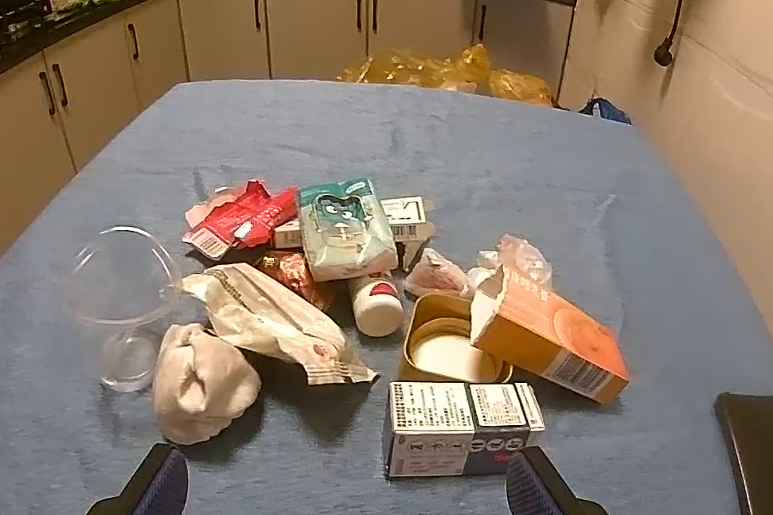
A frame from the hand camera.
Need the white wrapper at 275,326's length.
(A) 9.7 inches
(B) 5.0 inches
(B)
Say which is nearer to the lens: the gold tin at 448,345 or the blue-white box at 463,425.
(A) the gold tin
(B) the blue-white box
(B)
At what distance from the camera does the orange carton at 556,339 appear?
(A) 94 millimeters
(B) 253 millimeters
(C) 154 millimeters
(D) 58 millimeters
(B)
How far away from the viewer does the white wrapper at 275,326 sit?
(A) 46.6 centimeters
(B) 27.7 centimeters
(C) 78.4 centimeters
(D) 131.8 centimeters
(B)
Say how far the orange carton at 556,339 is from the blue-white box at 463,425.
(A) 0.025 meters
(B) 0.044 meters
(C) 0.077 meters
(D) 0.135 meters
(C)
